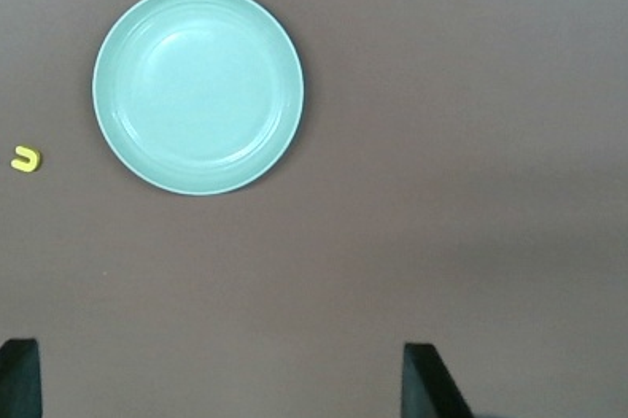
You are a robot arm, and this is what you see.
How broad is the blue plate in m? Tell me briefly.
0.20 m or so.

